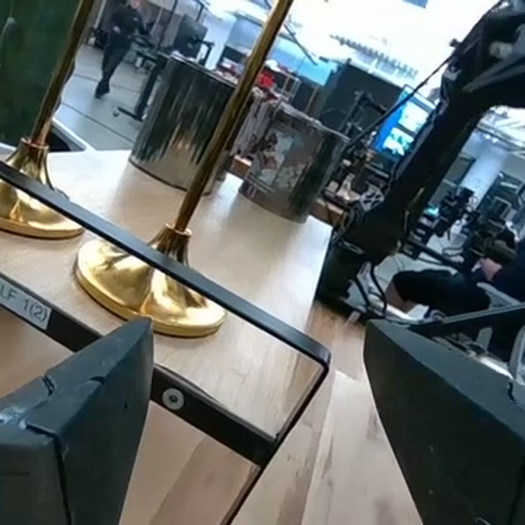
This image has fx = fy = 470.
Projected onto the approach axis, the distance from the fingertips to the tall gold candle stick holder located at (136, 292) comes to 73 mm.
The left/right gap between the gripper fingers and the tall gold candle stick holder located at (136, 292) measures 43 mm to the left.
